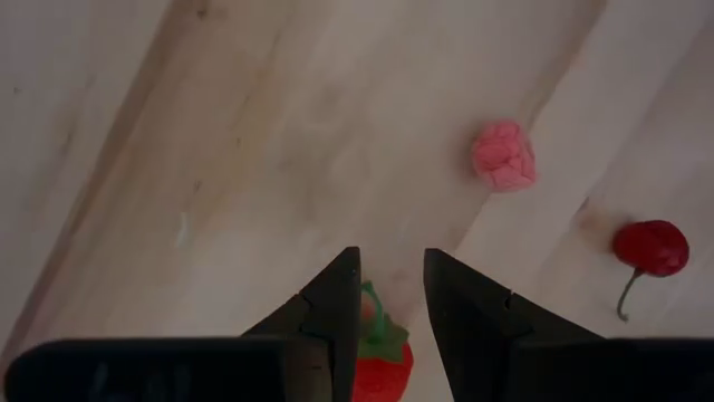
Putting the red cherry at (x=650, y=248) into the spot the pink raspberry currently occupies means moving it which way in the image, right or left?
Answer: Left
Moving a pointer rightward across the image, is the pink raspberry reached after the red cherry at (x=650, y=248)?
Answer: No
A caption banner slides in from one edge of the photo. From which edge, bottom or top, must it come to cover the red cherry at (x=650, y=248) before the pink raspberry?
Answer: Bottom
